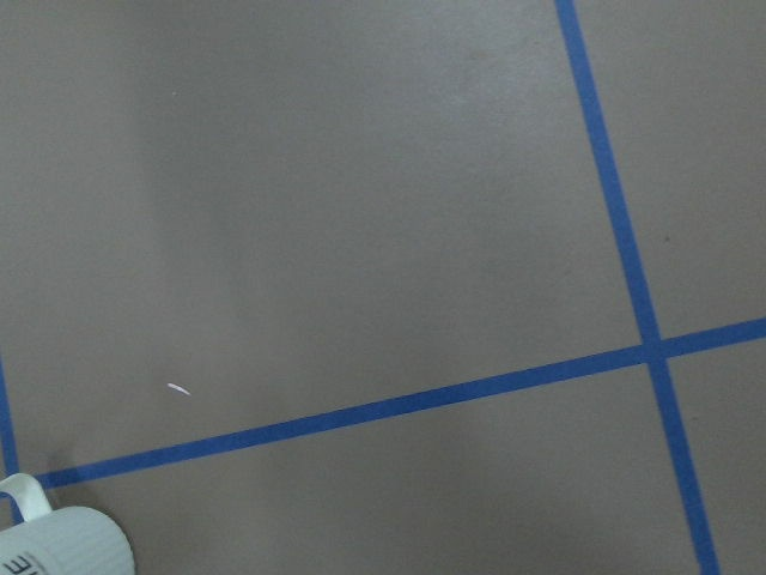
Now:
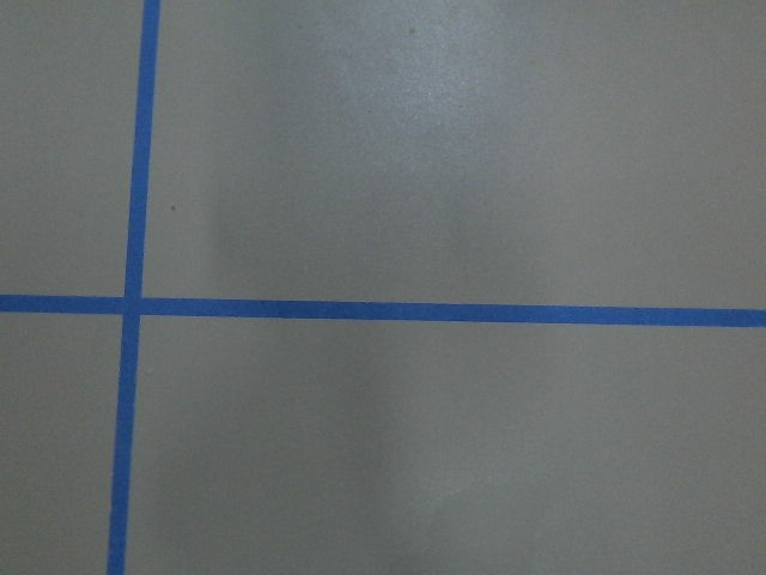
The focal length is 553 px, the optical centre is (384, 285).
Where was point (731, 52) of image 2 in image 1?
out of view
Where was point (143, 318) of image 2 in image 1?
[669, 361]
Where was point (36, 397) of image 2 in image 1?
[580, 468]
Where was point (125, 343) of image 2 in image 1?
[659, 391]
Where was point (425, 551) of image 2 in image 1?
out of view
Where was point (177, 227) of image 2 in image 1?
[677, 257]
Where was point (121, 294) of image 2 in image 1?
[639, 341]
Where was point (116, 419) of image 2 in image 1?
[675, 473]
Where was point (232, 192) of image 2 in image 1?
[726, 205]
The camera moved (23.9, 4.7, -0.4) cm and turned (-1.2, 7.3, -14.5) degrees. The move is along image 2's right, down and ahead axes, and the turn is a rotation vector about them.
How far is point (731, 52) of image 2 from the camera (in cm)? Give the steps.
Same point in image 1: out of view, so can't triangulate
Depth by eye ≈ 32.5 cm
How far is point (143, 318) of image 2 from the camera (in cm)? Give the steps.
Same point in image 1: (669, 361)
Lens distortion: small
Without the rotation = (669, 361) rotated by (1.2, -7.3, 14.5) degrees = (560, 402)
Shift in x = 560 - 143 = 417 px
Pixels from centre = 560 - 384 = 176 px
Depth = (focal length × move right - pixels from centre × move ahead) / shift = (553 × 23.9 - 176 × (-0.4)) / 417 = (13216.7 - (-70.4)) / 417 = 13287.1 / 417 = 31.9 cm
